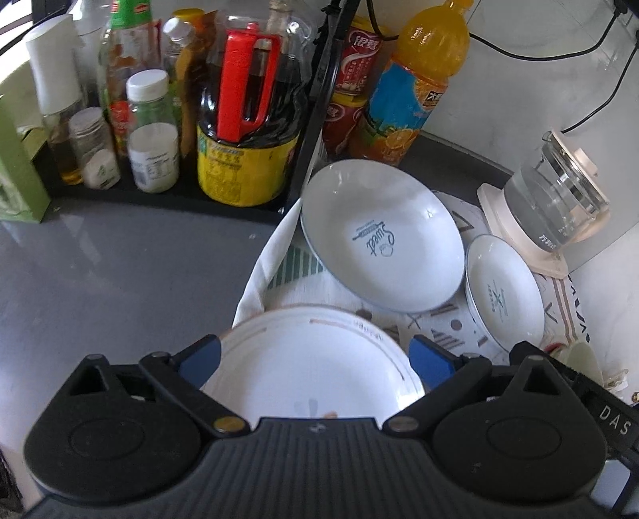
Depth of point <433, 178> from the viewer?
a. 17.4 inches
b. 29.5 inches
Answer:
a. 17.4 inches
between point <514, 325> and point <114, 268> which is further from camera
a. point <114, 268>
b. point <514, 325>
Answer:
b. point <514, 325>
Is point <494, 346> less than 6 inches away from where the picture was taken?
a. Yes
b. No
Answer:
b. No
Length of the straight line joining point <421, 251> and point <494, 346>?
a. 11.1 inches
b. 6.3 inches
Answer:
b. 6.3 inches
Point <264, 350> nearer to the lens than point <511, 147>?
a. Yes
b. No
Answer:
a. Yes
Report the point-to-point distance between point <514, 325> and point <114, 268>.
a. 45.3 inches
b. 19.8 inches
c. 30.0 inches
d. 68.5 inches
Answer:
b. 19.8 inches
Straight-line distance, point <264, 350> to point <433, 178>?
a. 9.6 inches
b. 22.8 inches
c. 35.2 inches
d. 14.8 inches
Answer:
d. 14.8 inches
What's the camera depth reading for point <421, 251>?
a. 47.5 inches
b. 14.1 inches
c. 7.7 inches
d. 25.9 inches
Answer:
b. 14.1 inches
